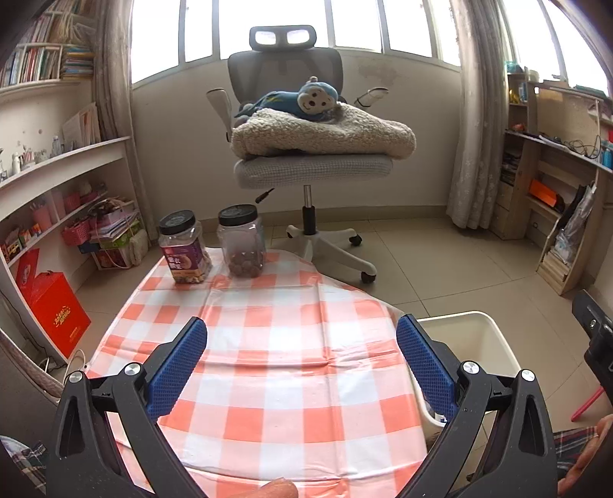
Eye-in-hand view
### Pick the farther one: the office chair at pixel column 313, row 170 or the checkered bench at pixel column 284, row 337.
The office chair.

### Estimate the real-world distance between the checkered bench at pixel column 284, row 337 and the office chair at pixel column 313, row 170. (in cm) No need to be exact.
40 centimetres.

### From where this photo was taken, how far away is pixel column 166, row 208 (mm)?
1342 millimetres.

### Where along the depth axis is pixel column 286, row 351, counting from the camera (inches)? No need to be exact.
15 inches.

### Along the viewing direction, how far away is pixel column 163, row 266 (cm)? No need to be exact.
64 centimetres.

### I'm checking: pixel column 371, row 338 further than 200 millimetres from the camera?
Yes.

